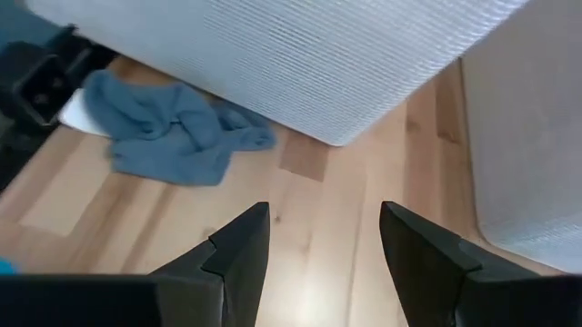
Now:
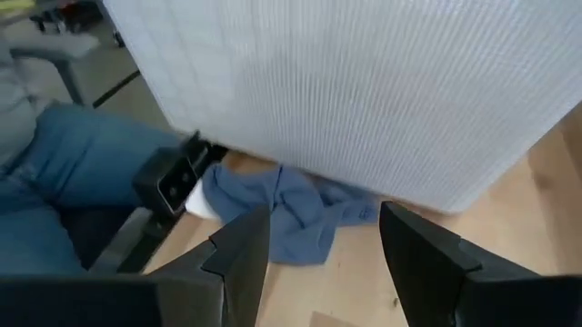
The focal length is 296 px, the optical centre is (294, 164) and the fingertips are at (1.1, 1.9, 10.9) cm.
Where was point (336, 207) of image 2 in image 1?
[234, 133]
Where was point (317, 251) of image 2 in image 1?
[212, 174]
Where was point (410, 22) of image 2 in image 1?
out of view
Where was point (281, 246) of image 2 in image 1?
[174, 167]
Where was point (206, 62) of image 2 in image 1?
out of view
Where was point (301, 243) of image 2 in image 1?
[196, 166]
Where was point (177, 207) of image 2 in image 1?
[50, 118]
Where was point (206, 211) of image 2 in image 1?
[90, 125]
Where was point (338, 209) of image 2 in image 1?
[237, 134]
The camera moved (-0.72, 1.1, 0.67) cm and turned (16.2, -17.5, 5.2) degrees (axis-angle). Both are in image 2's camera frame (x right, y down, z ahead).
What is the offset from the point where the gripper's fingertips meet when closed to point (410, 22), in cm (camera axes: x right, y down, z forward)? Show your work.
Same point in image 1: out of view, so can't triangulate
Estimated depth ≈ 15.7 cm
Right of the camera ≈ 6.2 cm
Down from the camera ≈ -7.7 cm
Offset = (right, down, depth) - fingertips = (6.2, -7.7, 15.7) - (1.1, 1.9, 10.9) = (5.1, -9.6, 4.8) cm
Would closing now pinch that exact spot? no
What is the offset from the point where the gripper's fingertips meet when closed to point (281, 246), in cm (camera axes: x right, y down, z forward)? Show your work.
Same point in image 1: (174, 167)
Lens distortion: small
Corrected for the turn = (174, 167) rotated by (-16.2, 17.5, -5.2) degrees = (272, 257)
Shift in y = 257 - 246 = 11 px
Pixels from centre = 257 - 164 = 93 px
Depth = (focal length · move down - pixels from centre · move ahead) / shift = (296 · 1.1 - 93 · 0.67) / 11 = (325.6 - 62.31) / 11 = 263.29 / 11 = 23.9 cm
Right of the camera = (x - centre x) · depth / focal length = (281 - 294) · 23.9 / 296 = -1.0 cm
Down from the camera = (y - centre y) · depth / focal length = (246 - 164) · 23.9 / 296 = 6.6 cm
Offset = (right, down, depth) - fingertips = (-1.0, 6.6, 23.9) - (1.1, 1.9, 10.9) = (-2.1, 4.7, 13.0) cm
Would closing now pinch that exact spot? no
